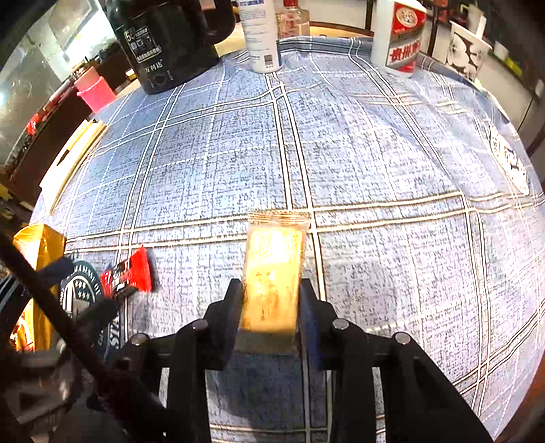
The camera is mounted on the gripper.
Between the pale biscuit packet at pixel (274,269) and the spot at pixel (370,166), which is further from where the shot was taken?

The spot at pixel (370,166) is the farther one.

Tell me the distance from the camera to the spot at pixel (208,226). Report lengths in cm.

Roughly 15.2 cm from the viewpoint.

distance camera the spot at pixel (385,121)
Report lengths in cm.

The depth is 15.3 cm.

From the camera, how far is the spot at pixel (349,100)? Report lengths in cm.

16.5 cm, roughly.

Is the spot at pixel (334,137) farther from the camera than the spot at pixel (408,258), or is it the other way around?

I think the spot at pixel (334,137).

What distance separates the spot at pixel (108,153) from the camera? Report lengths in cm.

The spot at pixel (108,153) sits about 22.1 cm away.

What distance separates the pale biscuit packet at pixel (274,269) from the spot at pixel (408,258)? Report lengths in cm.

9.5 cm

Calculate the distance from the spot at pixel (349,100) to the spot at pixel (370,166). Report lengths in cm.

It's about 7.5 cm.

